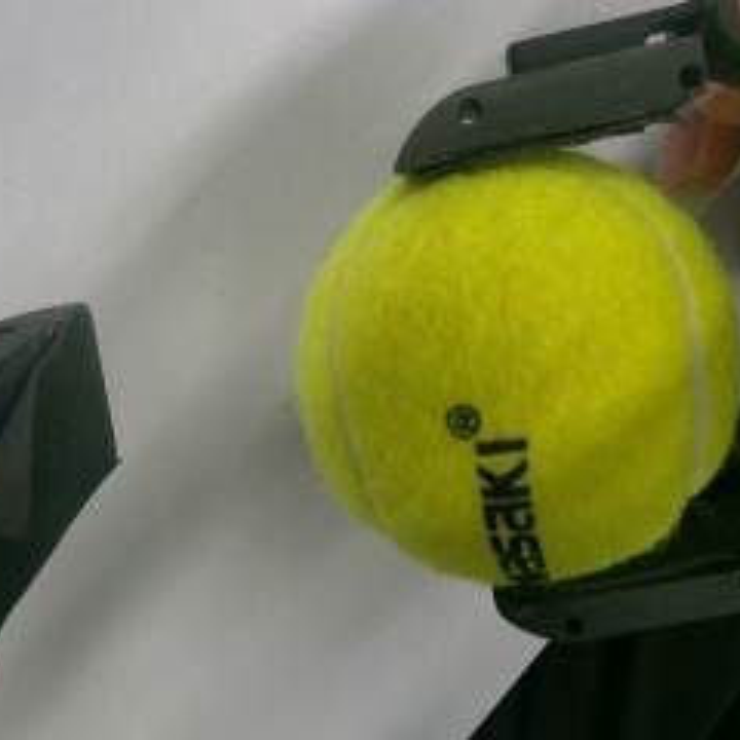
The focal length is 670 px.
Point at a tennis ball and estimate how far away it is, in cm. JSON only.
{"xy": [522, 365], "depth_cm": 8.5}
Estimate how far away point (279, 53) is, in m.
0.143
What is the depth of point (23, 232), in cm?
13.1
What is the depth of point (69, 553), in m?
0.143
